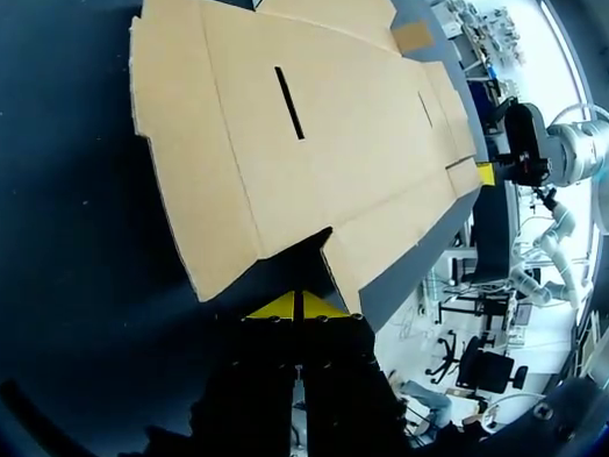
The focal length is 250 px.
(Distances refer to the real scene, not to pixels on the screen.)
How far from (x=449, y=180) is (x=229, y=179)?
0.819 ft

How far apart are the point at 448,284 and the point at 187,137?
5.935 feet

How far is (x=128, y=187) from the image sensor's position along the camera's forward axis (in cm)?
7.2

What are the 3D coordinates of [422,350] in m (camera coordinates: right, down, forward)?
(1.118, 1.191, 1.947)

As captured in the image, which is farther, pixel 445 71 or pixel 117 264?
pixel 445 71

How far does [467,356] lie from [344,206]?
2.865 meters

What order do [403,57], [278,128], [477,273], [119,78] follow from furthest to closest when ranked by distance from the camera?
[477,273]
[403,57]
[278,128]
[119,78]

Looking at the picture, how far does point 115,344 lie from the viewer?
0.215 ft

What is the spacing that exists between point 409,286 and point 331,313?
0.411 ft

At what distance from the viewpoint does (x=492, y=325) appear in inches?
159.63

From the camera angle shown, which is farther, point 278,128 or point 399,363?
point 399,363

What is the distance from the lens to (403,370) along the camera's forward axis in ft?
5.712

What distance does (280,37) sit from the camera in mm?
111

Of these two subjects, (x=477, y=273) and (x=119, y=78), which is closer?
(x=119, y=78)

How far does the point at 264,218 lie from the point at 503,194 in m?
1.221

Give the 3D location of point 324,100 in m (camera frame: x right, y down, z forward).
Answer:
(0.012, -0.075, 0.130)

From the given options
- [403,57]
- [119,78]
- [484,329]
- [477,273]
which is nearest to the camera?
[119,78]

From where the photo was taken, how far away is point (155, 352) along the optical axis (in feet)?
0.249

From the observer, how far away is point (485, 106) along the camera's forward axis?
8.845ft

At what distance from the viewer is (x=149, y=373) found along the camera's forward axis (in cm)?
7.3

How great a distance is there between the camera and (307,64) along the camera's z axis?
0.123 meters

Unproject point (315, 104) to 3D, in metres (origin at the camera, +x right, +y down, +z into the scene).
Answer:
(0.007, -0.070, 0.126)

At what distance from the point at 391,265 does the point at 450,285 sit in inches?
65.70
